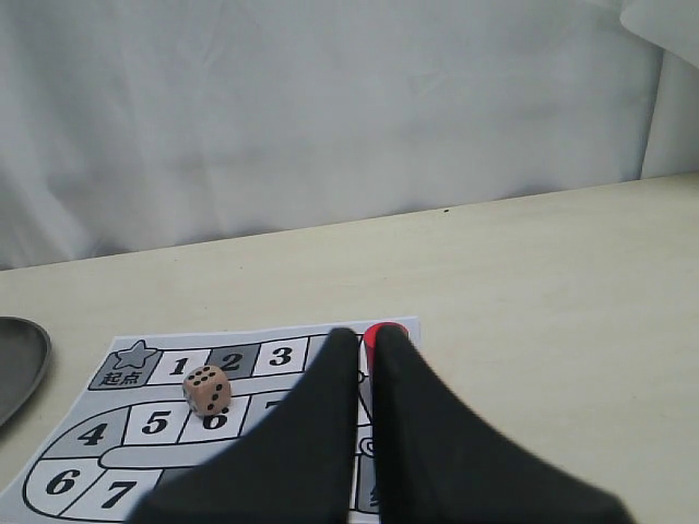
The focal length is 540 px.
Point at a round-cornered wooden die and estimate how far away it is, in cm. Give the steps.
Position in the image: (204, 386)
Endpoints: (196, 368), (218, 412)
Span in the image = √((218 - 196)² + (412 - 368)²) = 49 px
Physical span ≈ 3.9 cm
Distance = focal length · physical span / span in the image = 540 · 3.9 / 49 = 43.0 cm
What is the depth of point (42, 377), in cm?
48.2
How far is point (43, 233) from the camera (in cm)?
70.7
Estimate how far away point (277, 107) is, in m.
0.66
